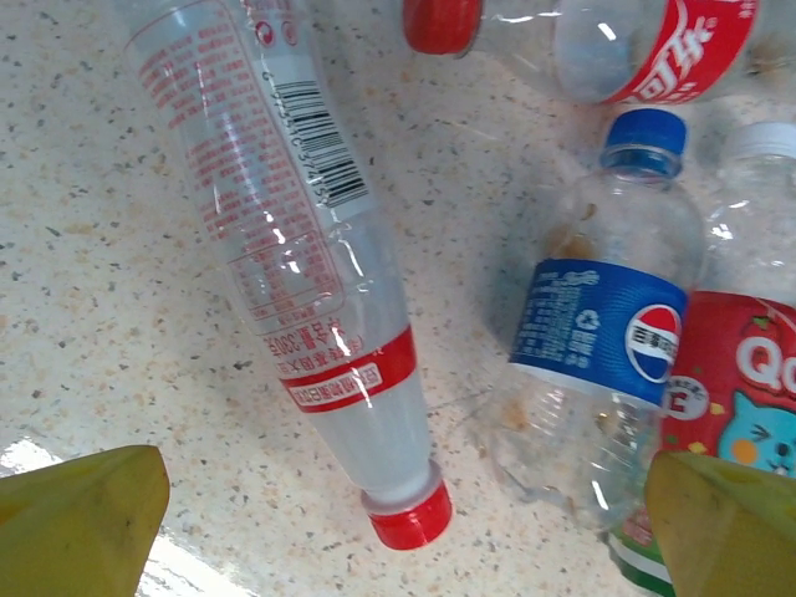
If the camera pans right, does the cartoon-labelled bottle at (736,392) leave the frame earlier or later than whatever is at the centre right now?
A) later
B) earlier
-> A) later
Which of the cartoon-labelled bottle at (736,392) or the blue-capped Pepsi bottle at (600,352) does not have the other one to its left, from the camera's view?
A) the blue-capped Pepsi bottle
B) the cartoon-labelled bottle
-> A) the blue-capped Pepsi bottle
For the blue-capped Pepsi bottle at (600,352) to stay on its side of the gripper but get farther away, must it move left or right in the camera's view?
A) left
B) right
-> B) right
